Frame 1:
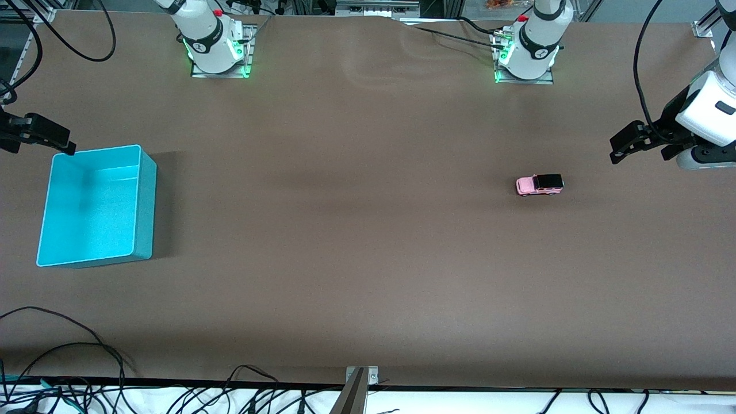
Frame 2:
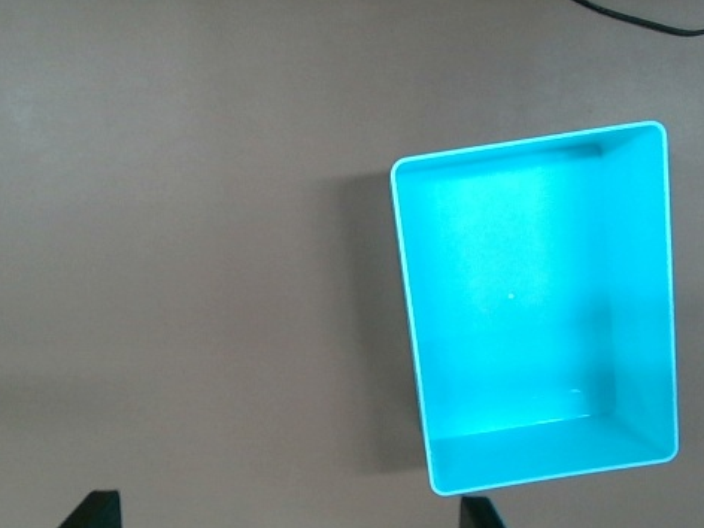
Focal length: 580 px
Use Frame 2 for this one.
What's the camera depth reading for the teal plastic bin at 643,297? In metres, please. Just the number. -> 0.558
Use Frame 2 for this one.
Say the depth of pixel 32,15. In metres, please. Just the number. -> 0.574
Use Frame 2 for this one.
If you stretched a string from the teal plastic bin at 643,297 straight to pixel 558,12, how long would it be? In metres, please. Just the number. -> 0.296
